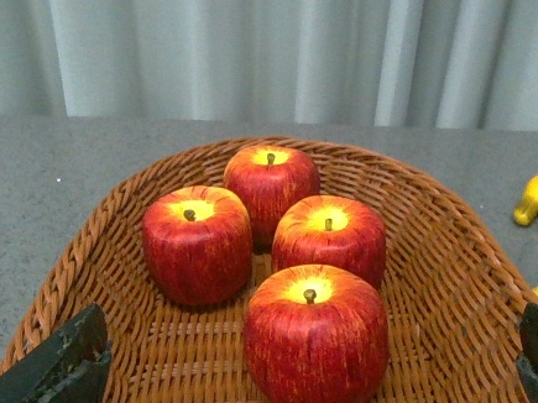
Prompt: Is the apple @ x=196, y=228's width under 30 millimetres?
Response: No

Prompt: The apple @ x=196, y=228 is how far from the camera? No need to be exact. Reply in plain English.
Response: The photo places the apple @ x=196, y=228 at a depth of 280 millimetres.

